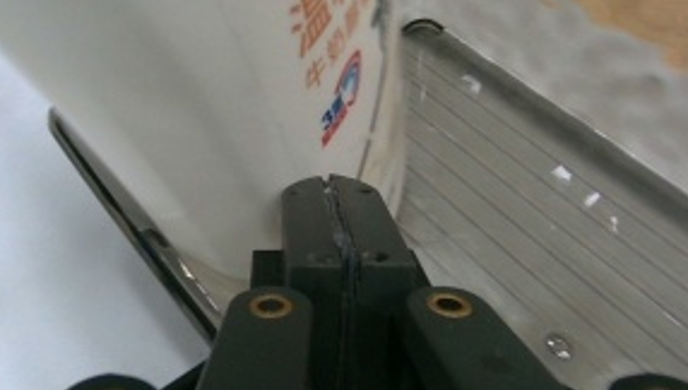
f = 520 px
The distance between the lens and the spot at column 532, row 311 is 17.7 cm.
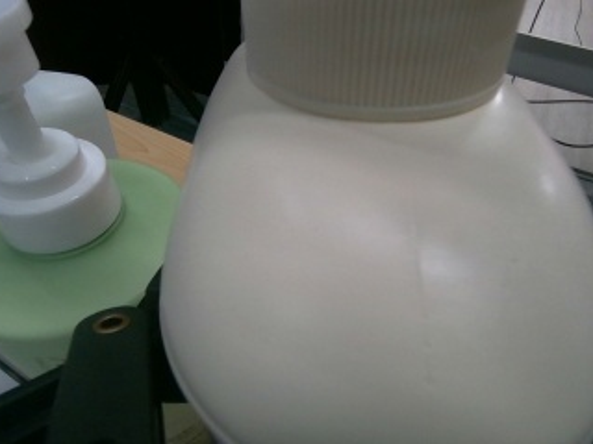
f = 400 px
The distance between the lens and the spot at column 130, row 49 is 139.2 cm.
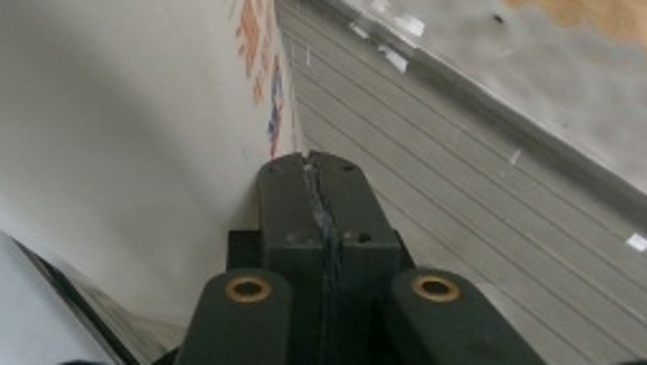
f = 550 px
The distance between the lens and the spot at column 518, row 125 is 21.0 cm.
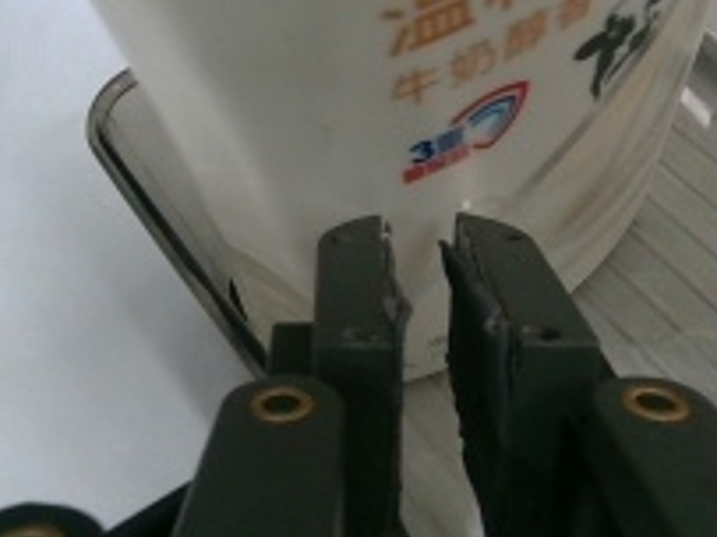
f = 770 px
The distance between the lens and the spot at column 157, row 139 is 12.5 cm.
